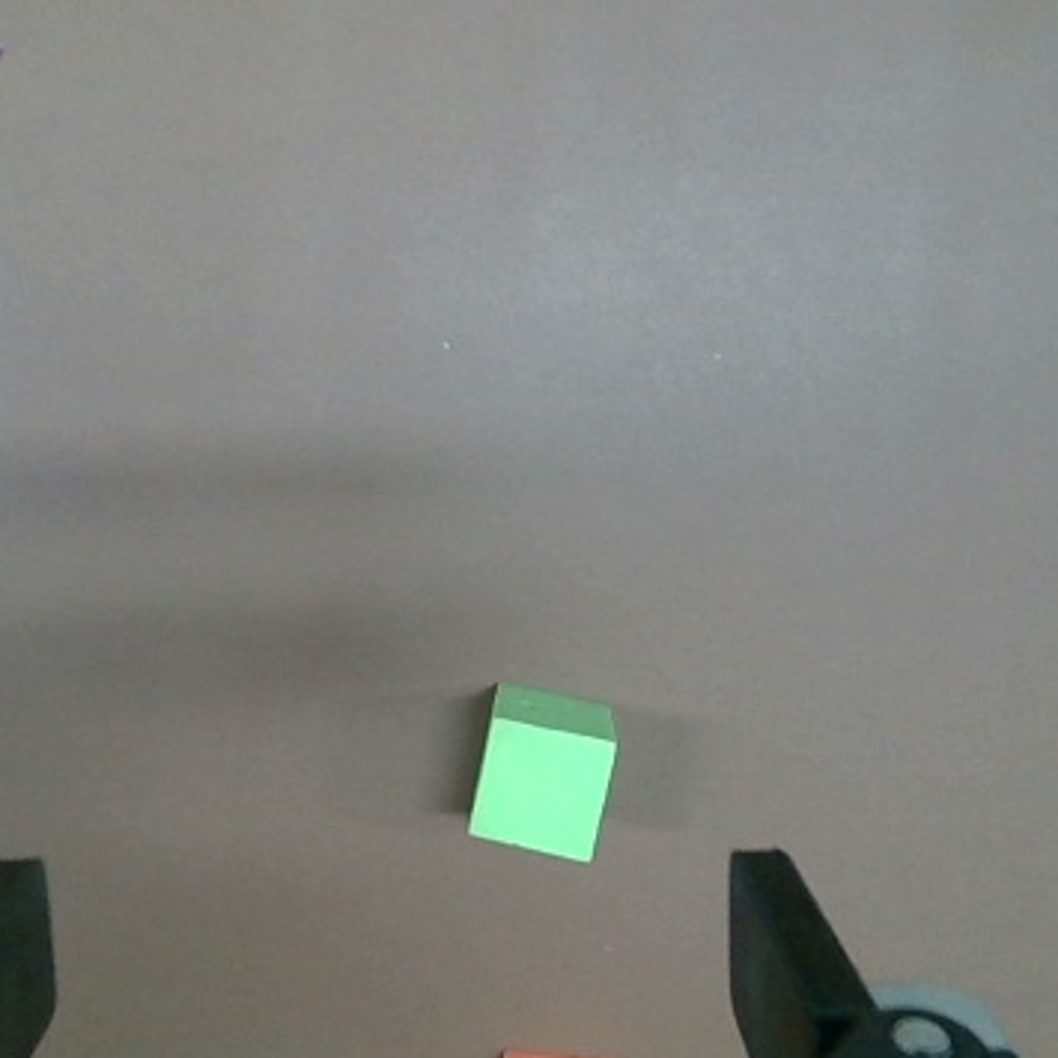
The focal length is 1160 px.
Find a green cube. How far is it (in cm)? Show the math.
Position in the image: (552, 743)
Edge pixels: (530, 847), (561, 695)
Apparent size = √((561 - 530)² + (847 - 695)²) = 155 px
Real size ≈ 7.5 cm
Distance = focal length · real size / apparent size = 1160 · 7.5 / 155 = 56.1 cm
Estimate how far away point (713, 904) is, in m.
0.605
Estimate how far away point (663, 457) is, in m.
0.586
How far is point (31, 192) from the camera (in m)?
0.579
